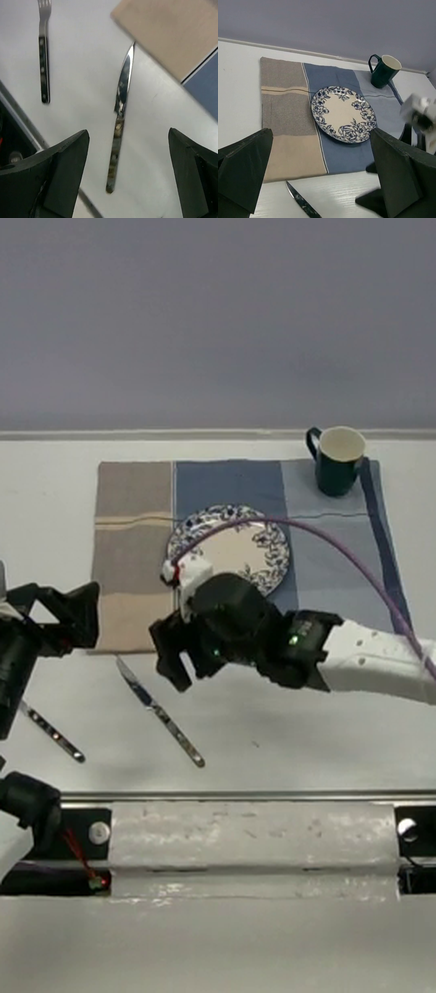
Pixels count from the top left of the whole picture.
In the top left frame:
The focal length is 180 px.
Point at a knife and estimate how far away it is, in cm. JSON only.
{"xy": [120, 118], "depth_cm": 27.7}
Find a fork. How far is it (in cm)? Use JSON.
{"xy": [43, 59], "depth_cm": 30.8}
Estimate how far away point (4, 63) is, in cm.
32.8
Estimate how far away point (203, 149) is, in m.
0.10
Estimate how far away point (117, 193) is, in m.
0.27
